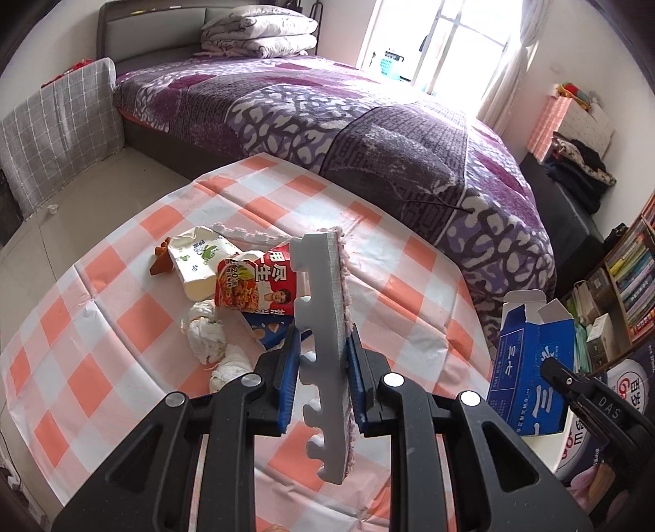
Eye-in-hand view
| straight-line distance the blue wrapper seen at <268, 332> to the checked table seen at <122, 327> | 17.5 cm. |
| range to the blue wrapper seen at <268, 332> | 24.1 cm. |
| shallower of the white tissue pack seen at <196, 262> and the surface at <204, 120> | The white tissue pack seen at <196, 262>. |
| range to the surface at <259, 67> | 84.5 cm. |
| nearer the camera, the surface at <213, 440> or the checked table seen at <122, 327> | The surface at <213, 440>. |
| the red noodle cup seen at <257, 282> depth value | 22.5 cm. |
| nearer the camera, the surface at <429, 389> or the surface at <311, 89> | The surface at <429, 389>. |
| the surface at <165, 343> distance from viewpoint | 22.1 cm. |
